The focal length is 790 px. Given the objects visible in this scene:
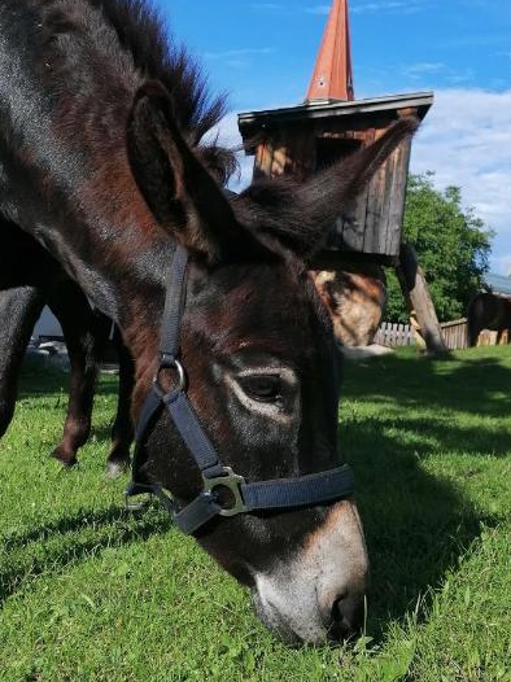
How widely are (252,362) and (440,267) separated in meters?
59.2

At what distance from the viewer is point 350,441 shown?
6.91 m

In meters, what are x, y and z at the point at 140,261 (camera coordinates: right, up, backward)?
(-0.38, 0.26, -2.56)

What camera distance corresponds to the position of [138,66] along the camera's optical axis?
3.00 meters

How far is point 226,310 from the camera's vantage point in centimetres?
240

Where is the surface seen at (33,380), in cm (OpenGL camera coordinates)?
(-369, -65, -1294)

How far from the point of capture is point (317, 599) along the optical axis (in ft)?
7.57

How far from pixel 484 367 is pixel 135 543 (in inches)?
502

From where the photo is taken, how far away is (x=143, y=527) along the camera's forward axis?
4.17 m

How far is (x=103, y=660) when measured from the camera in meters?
2.50

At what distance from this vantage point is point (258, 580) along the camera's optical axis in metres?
2.42

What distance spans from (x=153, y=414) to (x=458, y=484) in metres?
3.46

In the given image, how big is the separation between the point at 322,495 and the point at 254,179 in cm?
114

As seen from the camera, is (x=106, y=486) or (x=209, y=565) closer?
(x=209, y=565)

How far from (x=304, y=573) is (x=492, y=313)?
26.6 meters

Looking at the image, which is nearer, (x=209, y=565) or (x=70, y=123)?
(x=70, y=123)

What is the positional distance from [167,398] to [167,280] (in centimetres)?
37

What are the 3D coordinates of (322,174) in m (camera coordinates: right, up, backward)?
(0.23, 0.59, -2.78)

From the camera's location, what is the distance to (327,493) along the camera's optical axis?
2.34m

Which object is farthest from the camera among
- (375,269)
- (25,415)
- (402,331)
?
(402,331)

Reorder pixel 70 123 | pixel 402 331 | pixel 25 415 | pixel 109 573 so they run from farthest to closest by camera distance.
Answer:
pixel 402 331 > pixel 25 415 > pixel 109 573 > pixel 70 123

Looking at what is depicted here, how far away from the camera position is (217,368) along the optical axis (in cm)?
239

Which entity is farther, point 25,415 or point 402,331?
point 402,331
